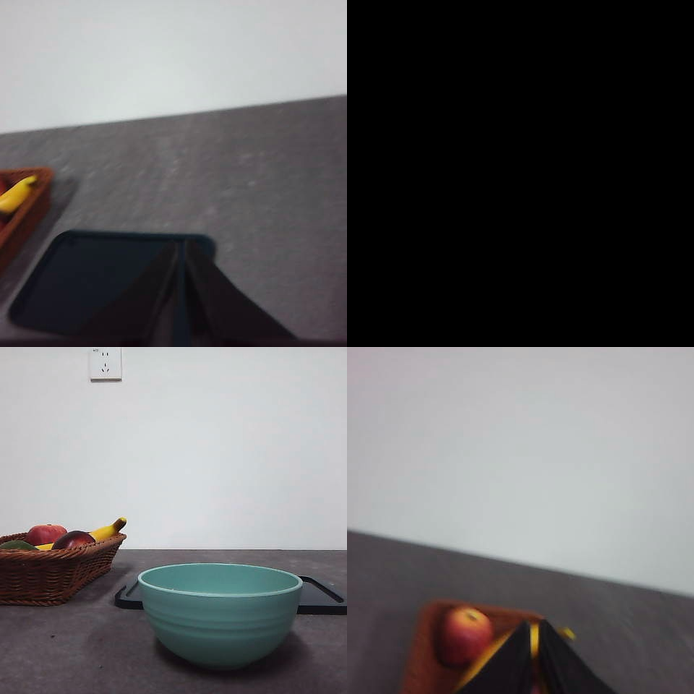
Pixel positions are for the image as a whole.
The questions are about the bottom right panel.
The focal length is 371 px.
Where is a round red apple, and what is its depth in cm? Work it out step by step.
Pixel: (463, 634)
Edge pixels: (438, 659), (483, 614)
Size in the image = sqrt((483 - 438)^2 + (659 - 614)^2) = 64 px
True size: about 8.2 cm
Distance = focal length * true size / size in the image = 371 * 8.2 / 64 = 47.5 cm
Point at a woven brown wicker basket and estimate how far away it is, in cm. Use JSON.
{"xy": [417, 672], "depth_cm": 42.2}
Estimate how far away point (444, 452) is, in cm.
70.0
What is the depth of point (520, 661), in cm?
9.5
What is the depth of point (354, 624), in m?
0.535
